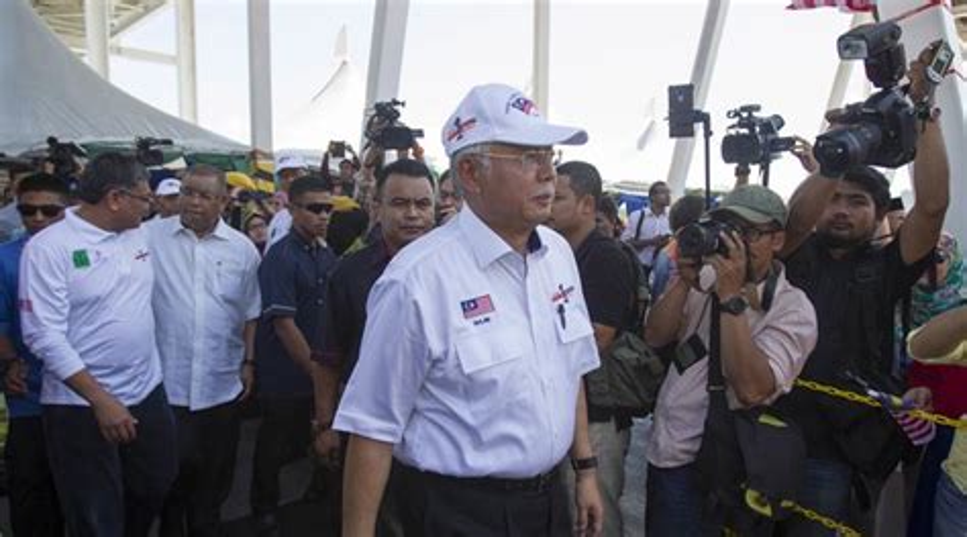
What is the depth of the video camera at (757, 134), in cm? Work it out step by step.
Endpoints: (721, 141), (795, 141)
Real size ≈ 29.9 cm
Apparent size = 795 − 721 = 74 px
Focal length ≈ 800 px
Distance = focal length × real size ÷ apparent size = 800 × 29.9 ÷ 74 = 323.2 cm
